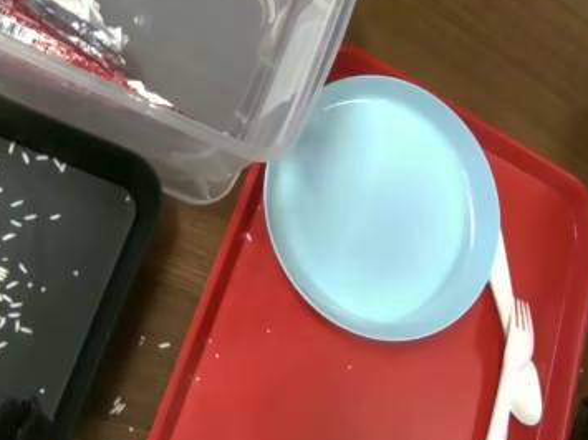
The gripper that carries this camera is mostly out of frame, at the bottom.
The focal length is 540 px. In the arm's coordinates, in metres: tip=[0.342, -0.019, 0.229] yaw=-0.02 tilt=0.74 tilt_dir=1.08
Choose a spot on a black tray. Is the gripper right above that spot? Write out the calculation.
Black tray: at (105, 194)
Going straight down, the gripper lands at: (152, 362)
Error right in the picture: about -0.034 m
Error up in the picture: about 0.096 m
Picture right, in the arm's axes = (cos(yaw), sin(yaw)) = (cos(-0.02), sin(-0.02)) = (1.000, -0.020)
Picture up, in the arm's axes = (-sin(yaw), cos(yaw)) = (0.020, 1.000)
Move = error right * picture right + error up * picture up = -0.034 * (1.000, -0.020) + 0.096 * (0.020, 1.000) = (-0.032, 0.097) m
Target = tip + move = (0.342, -0.019) + (-0.032, 0.097) = (0.310, 0.078) m
Length of the move = sqrt((-0.032)^2 + 0.097^2) = 0.102 m
Lined up (within 0.02 m)? 0.102 >= 0.02, so no
